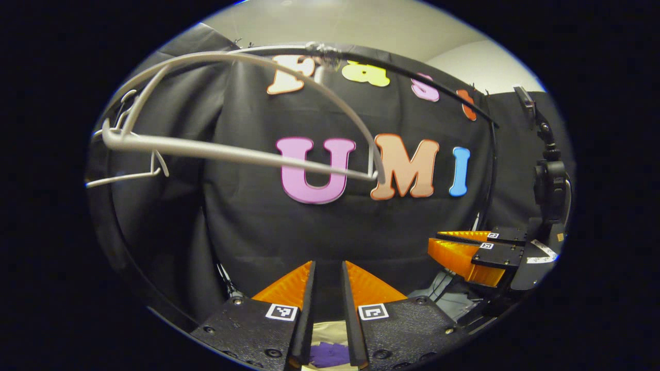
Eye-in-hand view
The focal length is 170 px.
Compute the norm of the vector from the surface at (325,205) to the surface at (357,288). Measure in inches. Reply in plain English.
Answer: That's roughly 19.4 inches.
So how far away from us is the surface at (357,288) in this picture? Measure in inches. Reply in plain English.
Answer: It's 4.0 inches away.
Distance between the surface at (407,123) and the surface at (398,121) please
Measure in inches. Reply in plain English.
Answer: The distance is about 2.0 inches.
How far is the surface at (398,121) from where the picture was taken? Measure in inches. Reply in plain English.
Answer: About 22.6 inches from the camera.
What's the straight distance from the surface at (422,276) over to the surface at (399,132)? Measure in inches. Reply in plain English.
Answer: Roughly 29.4 inches in a straight line.
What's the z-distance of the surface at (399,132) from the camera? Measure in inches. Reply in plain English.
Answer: Somewhere near 22.7 inches.
